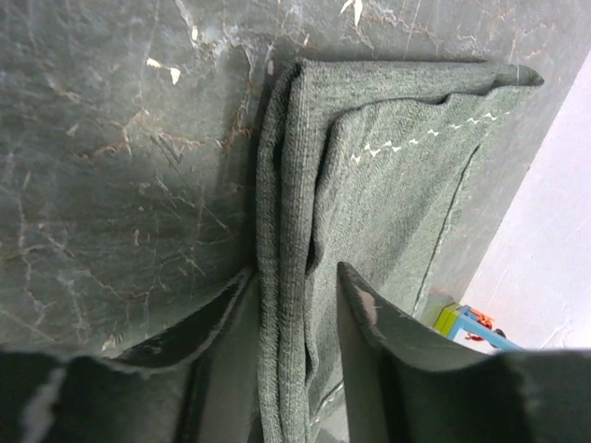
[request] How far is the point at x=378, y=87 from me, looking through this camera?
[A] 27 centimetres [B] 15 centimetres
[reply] [B]
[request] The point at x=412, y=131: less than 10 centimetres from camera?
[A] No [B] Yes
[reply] [A]
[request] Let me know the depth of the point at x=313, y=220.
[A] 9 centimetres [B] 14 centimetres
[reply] [B]
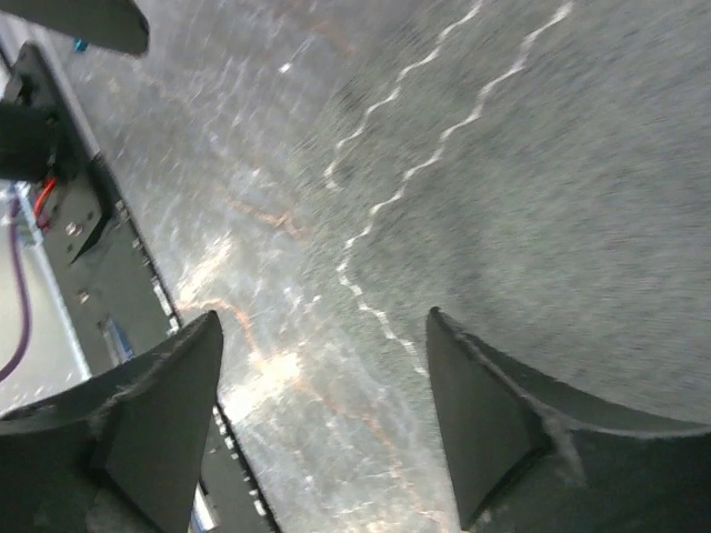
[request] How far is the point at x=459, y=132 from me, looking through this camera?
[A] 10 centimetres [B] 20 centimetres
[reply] [B]
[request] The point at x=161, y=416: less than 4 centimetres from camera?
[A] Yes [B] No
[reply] [B]
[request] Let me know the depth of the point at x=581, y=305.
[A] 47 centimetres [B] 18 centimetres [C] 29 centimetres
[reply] [B]
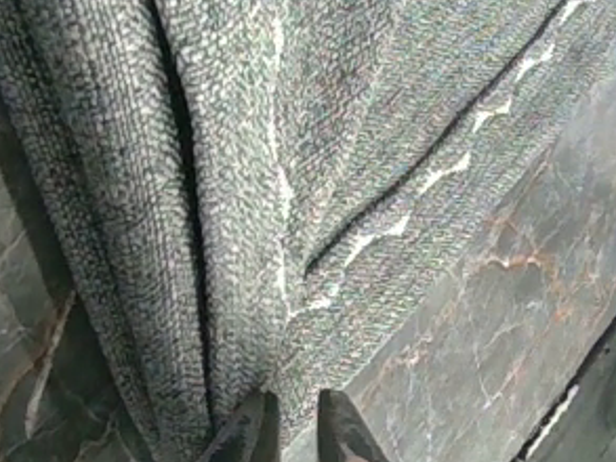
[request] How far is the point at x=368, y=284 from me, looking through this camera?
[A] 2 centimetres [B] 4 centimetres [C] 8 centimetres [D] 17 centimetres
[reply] [D]
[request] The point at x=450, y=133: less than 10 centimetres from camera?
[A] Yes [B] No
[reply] [B]
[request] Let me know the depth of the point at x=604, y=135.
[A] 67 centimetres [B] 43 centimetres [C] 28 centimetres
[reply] [C]
